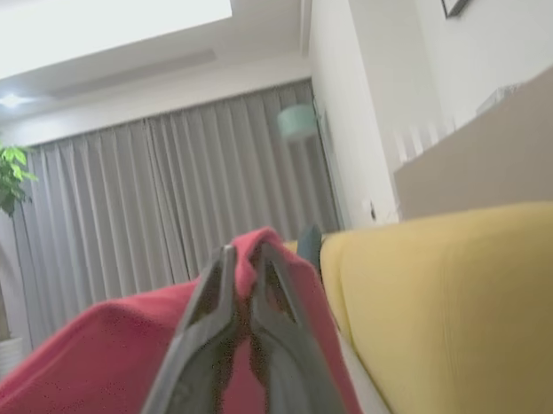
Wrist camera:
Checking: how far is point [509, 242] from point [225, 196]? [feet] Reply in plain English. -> The distance separating point [509, 242] and point [225, 196] is roughly 11.4 ft.
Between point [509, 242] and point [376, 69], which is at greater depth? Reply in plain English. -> Between point [376, 69] and point [509, 242], the one that lies farther from the camera is point [376, 69].
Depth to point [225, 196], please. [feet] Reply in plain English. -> The distance from the camera to point [225, 196] is 13.0 ft.
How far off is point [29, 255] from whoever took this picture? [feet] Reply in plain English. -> Point [29, 255] sits 12.9 ft from the camera.
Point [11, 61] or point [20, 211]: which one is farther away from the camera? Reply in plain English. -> From the camera's viewpoint, the farther of point [11, 61] and point [20, 211] is point [20, 211].
